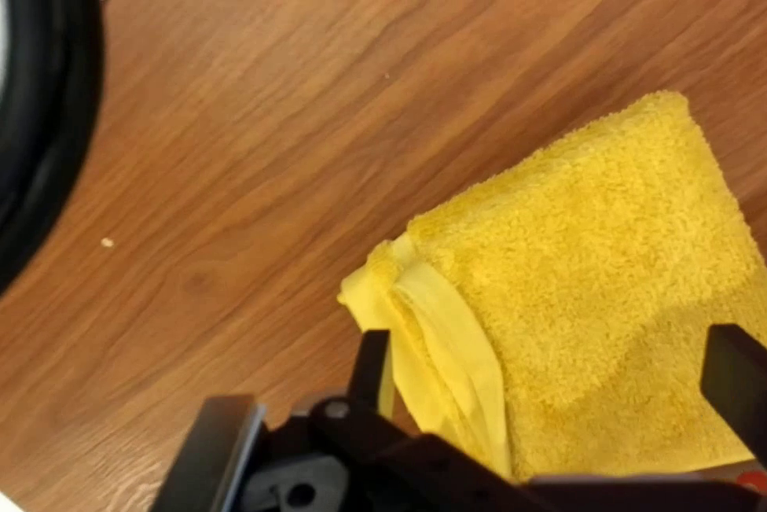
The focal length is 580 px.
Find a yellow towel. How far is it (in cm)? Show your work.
Location: (550, 289)
Opposite edges: (413, 415), (756, 248)
Apparent span = sqrt((756 - 413)^2 + (415 - 248)^2) = 381 px
Real span ≈ 18.5 cm
Depth = focal length * real span / apparent span = 580 * 18.5 / 381 = 28.2 cm
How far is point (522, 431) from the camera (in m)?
0.303
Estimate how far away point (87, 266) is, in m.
0.309
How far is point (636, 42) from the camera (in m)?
0.248
